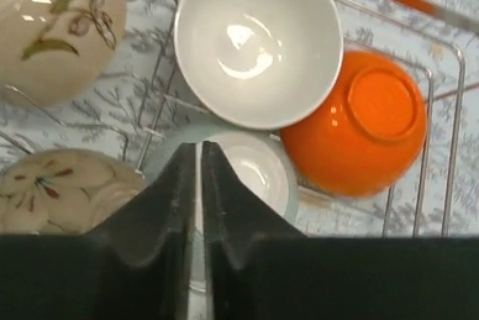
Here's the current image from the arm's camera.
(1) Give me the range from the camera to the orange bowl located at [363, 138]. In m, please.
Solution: roughly 0.326 metres
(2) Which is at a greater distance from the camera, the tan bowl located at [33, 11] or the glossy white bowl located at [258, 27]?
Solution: the glossy white bowl
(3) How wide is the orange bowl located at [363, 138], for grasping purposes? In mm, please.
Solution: roughly 102 millimetres
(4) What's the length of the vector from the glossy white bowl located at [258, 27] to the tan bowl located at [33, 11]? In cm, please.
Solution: roughly 15.6 centimetres
